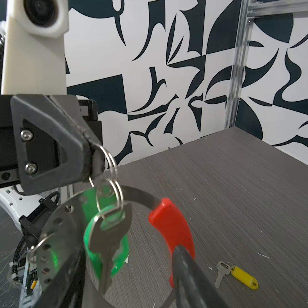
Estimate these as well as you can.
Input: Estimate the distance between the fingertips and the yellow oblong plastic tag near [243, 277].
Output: roughly 0.399 meters
